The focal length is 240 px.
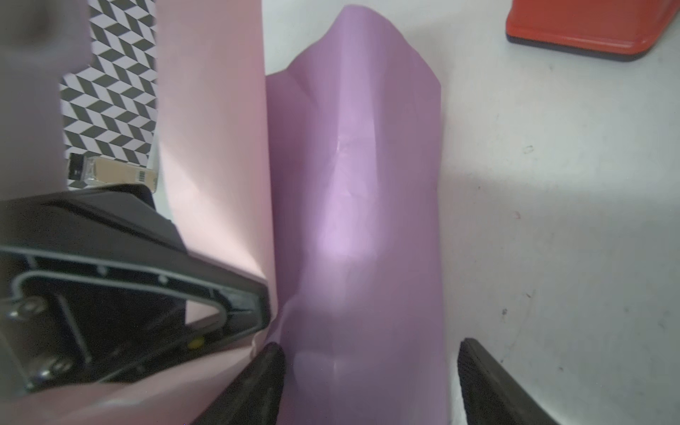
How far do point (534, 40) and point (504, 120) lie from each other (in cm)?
3.7

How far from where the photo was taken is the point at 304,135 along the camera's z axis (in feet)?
0.311

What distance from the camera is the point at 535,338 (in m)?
0.112

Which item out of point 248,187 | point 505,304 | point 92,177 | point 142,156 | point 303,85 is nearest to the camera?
point 248,187

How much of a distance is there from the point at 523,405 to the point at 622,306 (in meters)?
0.077

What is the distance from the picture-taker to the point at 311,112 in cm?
9.5

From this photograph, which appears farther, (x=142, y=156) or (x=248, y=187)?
(x=142, y=156)

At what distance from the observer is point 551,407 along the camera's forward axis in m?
0.105

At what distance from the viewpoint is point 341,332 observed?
83 mm

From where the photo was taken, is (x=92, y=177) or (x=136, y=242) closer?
(x=136, y=242)

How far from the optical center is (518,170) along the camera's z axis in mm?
125

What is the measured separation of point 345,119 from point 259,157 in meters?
0.033

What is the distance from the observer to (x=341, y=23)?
9.0 cm

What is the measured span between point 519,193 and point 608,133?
0.135 feet

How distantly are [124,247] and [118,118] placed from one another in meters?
0.658

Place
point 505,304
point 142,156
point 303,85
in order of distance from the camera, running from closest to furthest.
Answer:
point 303,85
point 505,304
point 142,156

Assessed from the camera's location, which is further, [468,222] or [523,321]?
[468,222]

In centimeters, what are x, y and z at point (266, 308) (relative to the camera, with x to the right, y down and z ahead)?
(-3.1, 3.0, 8.3)

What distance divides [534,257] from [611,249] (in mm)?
27

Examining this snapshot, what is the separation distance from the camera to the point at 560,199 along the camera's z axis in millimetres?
114

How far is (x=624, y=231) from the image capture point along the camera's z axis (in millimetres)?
100

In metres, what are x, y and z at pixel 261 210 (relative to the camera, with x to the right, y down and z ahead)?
(-0.032, -0.002, 0.080)

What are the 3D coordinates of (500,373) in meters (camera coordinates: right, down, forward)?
(0.043, 0.044, 0.071)
